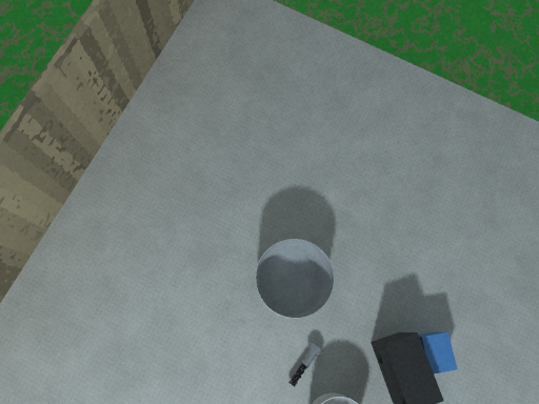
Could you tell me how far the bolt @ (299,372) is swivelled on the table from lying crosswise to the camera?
54°.

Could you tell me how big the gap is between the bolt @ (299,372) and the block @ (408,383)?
9.4 centimetres.

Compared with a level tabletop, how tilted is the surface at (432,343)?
0°.

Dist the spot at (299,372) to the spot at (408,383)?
19.3 centimetres.

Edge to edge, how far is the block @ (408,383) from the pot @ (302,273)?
11.9 centimetres.

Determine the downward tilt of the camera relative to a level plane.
75°.

